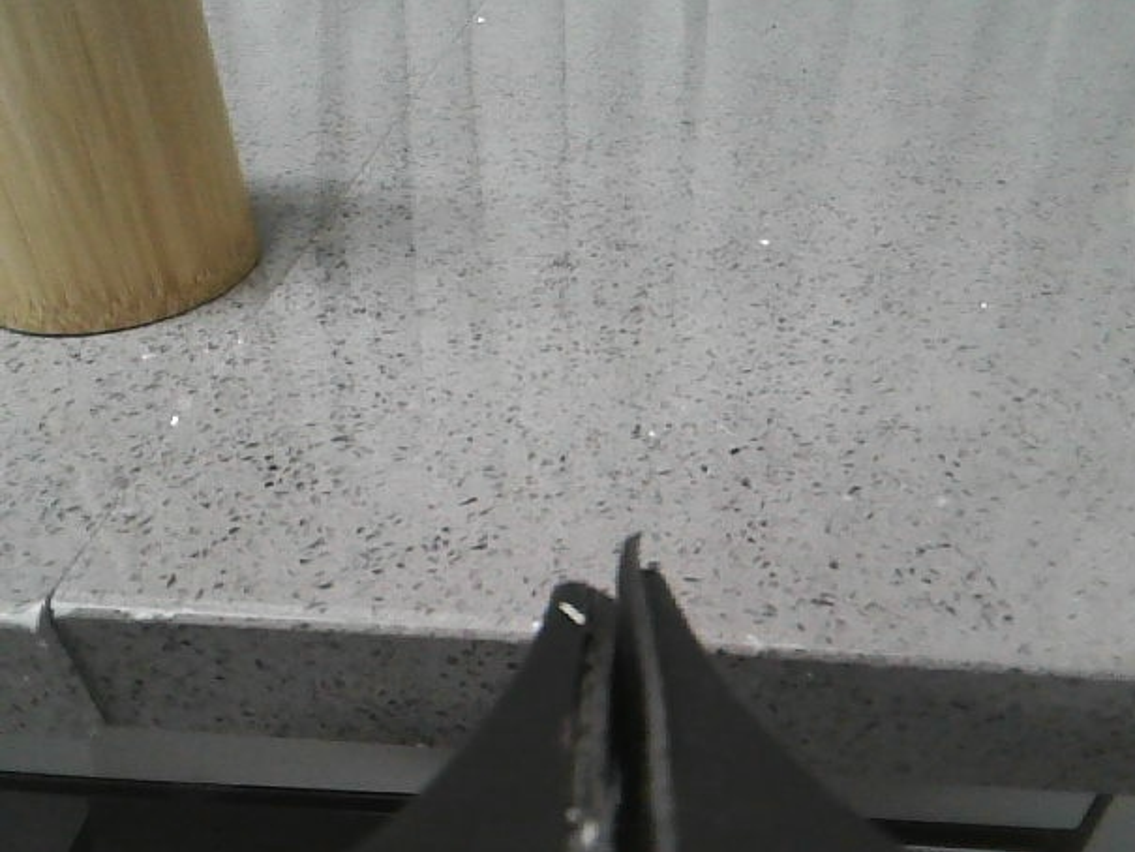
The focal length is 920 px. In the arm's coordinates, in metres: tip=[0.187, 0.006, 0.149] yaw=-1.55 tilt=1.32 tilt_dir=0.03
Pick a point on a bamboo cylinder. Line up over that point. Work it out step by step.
Bamboo cylinder: at (126, 229)
Going straight down, the gripper lands at: (628, 838)
Error right in the picture: about -0.127 m
Error up in the picture: about 0.149 m
Picture right, in the arm's axes = (cos(yaw), sin(yaw)) = (cos(-1.55), sin(-1.55)) = (0.021, -1.000)
Picture up, in the arm's axes = (-sin(yaw), cos(yaw)) = (1.000, 0.021)
Move = error right * picture right + error up * picture up = -0.127 * (0.021, -1.000) + 0.149 * (1.000, 0.021) = (0.146, 0.130) m
New position = tip + move = (0.187, 0.006) + (0.146, 0.130) = (0.333, 0.136) m
Length of the move = sqrt(0.146^2 + 0.130^2) = 0.195 m
Already lined up (within 0.02 m)? 0.195 >= 0.02, so no
